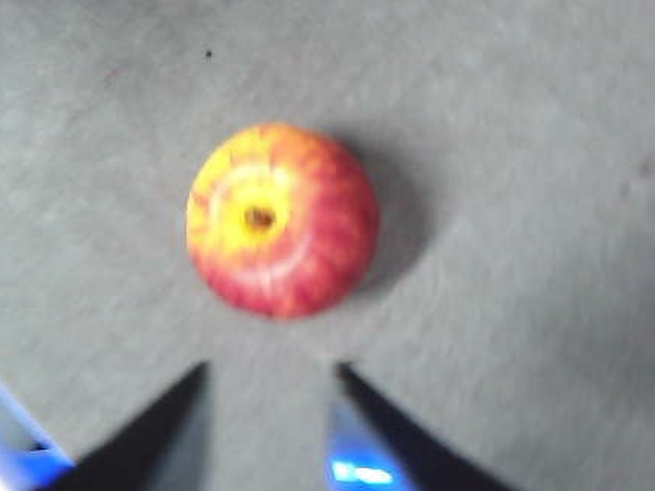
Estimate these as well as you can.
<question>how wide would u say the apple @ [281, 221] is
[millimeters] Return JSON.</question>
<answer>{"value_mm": 73}</answer>
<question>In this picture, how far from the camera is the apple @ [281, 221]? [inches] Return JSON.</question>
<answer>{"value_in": 9.8}</answer>
